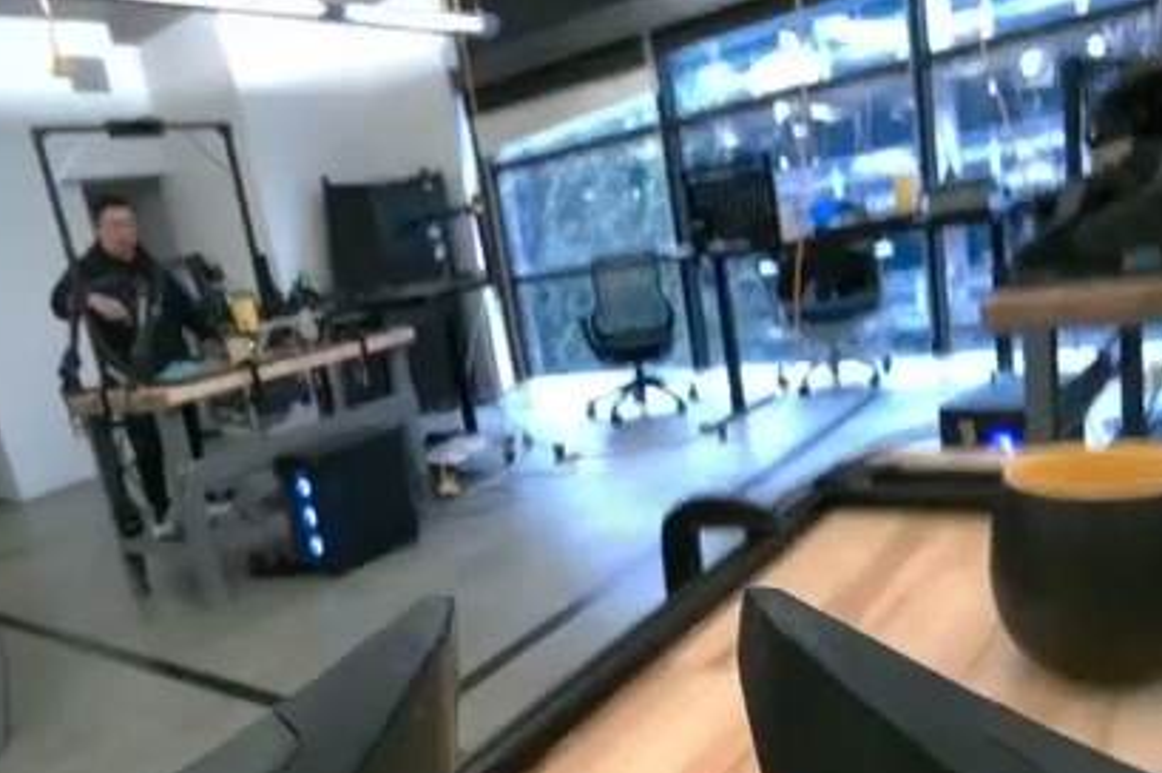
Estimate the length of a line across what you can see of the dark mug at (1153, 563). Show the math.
Real size ≈ 11.7 cm
Opposite edges: (1153, 447), (1153, 677)
Size in pixels = 677 - 447 = 230 px
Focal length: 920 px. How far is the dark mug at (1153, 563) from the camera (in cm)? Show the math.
Distance = focal length × real size / size in pixels = 920 × 11.7 / 230 = 46.8 cm
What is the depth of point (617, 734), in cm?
50.6
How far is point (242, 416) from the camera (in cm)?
337.6
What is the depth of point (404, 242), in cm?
395.5
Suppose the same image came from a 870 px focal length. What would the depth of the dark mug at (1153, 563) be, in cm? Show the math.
Distance = focal length × real size / size in pixels = 870 × 11.7 / 230 = 44.3 cm
